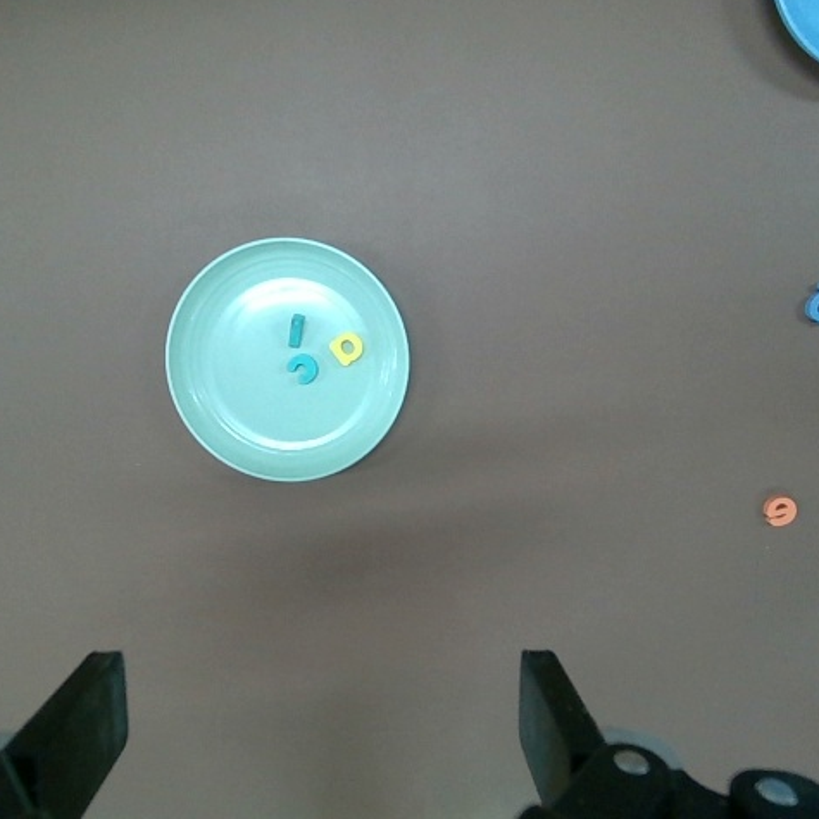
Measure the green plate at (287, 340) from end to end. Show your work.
Physical span ≈ 19.7 cm
Endpoints: (287, 238), (287, 480)
Span in the image = 480 − 238 = 242 px
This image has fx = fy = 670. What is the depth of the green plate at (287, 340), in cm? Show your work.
Distance = focal length × physical span / span in the image = 670 × 19.7 / 242 = 54.5 cm
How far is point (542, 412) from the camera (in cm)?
57.2
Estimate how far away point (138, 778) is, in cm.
62.7
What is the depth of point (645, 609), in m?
0.598
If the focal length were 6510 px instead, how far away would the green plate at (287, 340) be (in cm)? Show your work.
Distance = focal length × physical span / span in the image = 6510 × 19.7 / 242 = 529.9 cm
